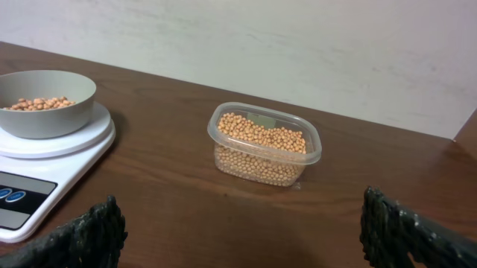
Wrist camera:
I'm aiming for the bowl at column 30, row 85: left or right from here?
left
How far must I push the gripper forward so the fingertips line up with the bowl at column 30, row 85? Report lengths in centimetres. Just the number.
25.6
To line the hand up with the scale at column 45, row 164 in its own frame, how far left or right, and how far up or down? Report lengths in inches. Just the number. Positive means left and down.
(8.8, 3.1)
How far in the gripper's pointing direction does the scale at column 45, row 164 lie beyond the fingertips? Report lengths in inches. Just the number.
6.6
